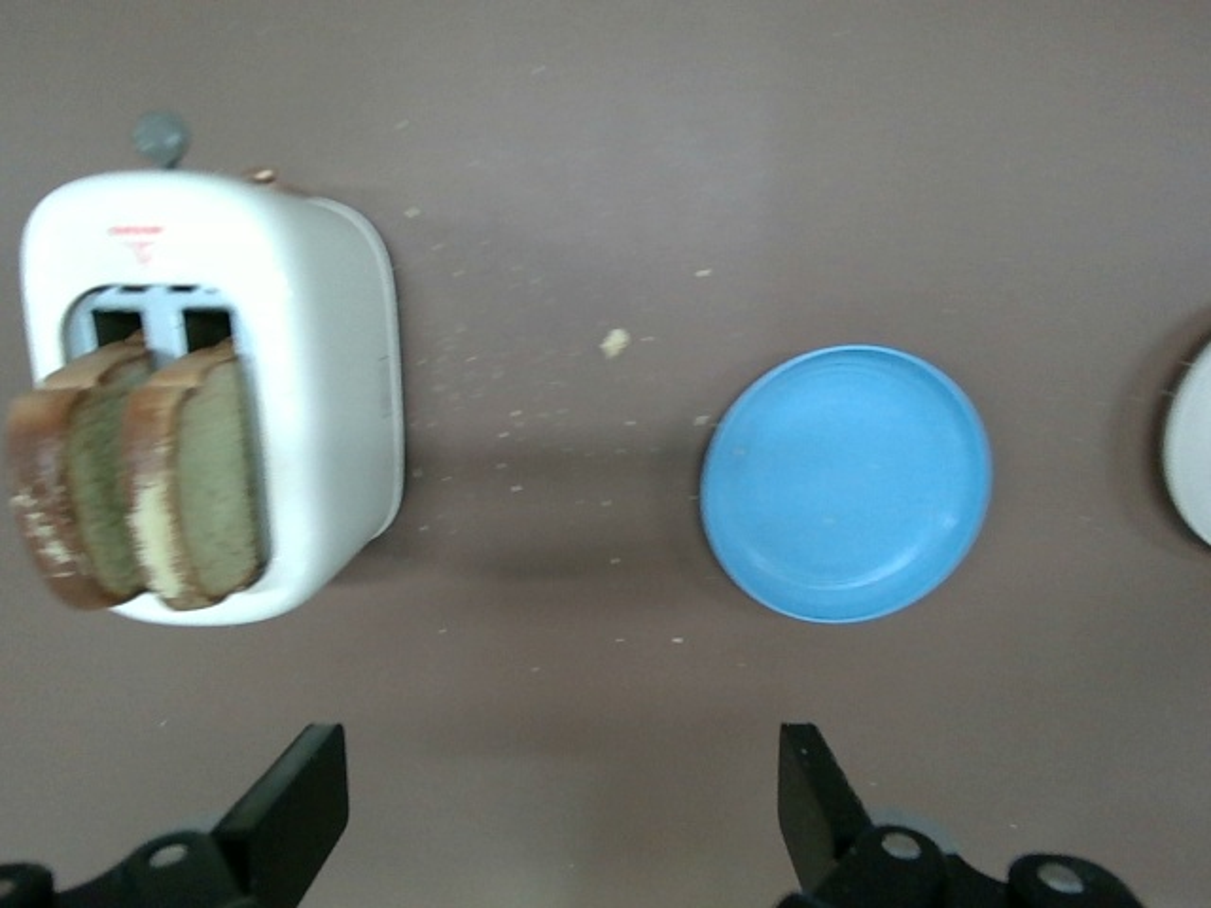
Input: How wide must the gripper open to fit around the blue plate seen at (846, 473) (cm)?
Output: around 20.1 centimetres
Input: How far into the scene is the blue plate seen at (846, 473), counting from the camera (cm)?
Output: around 52.3 centimetres
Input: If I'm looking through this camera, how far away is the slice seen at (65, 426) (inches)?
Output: around 11.2 inches
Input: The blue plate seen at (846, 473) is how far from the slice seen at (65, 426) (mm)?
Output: around 451 millimetres
